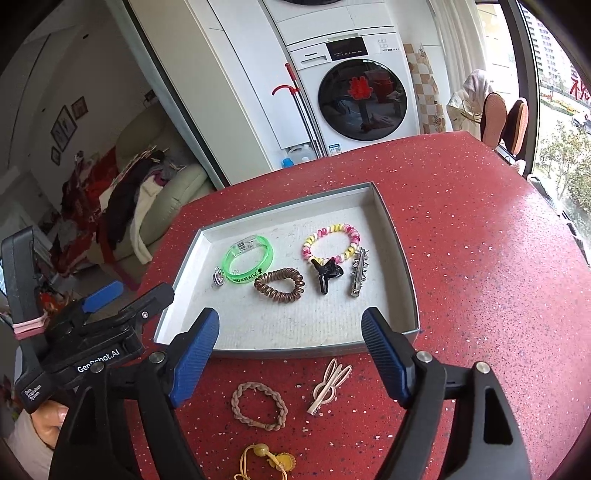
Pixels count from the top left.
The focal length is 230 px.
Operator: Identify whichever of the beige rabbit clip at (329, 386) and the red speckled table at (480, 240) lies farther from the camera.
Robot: The red speckled table lies farther out.
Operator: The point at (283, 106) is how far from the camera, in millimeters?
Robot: The point at (283, 106) sits about 1110 millimeters away.
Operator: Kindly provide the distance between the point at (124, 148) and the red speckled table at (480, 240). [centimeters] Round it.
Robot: Around 205 centimeters.
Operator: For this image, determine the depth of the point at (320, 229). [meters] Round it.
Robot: The depth is 0.29 meters.
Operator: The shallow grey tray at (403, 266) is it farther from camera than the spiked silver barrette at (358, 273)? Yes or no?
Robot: no
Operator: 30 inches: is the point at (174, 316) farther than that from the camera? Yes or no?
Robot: no
